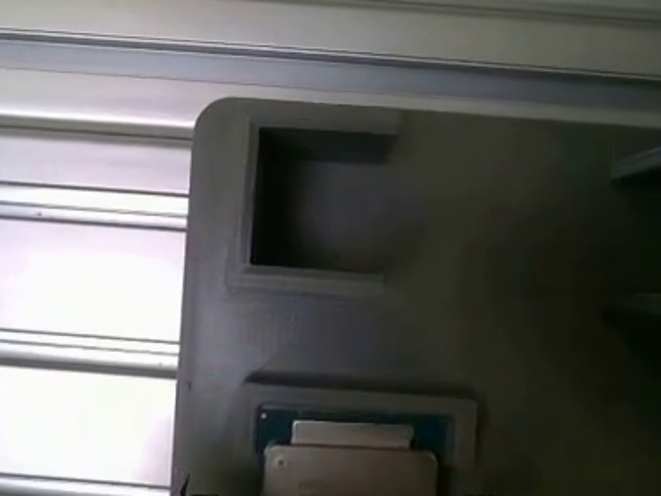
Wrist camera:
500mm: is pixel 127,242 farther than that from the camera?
no
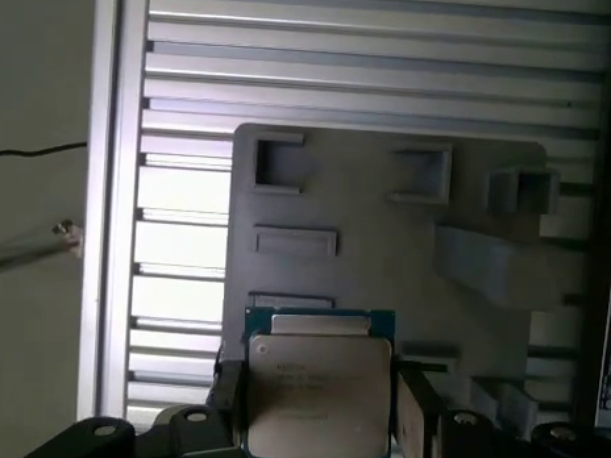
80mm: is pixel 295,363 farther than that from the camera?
yes
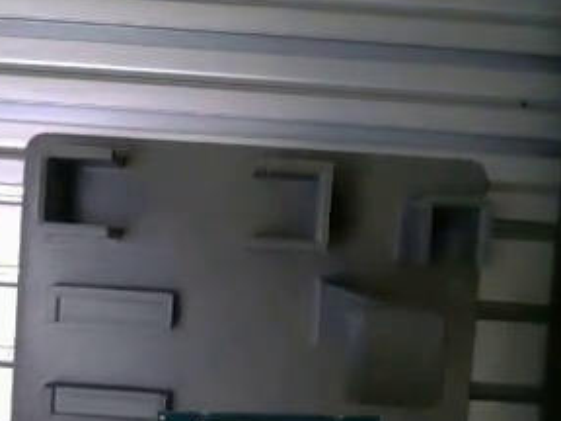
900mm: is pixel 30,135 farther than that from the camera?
no
